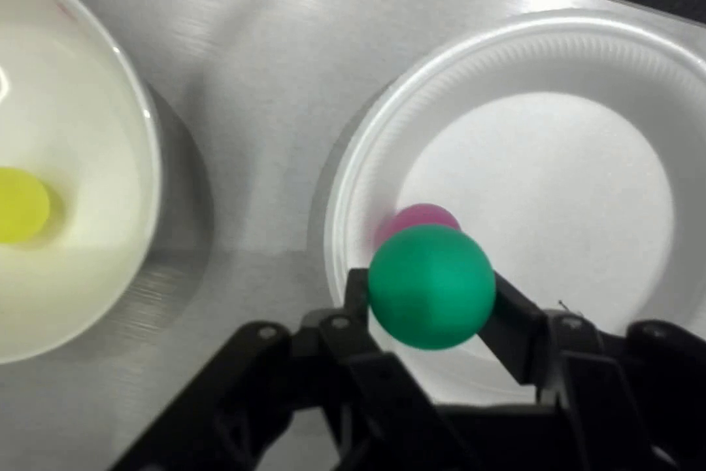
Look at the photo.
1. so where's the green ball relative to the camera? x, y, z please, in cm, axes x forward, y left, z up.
(14.6, -3.1, -1.6)
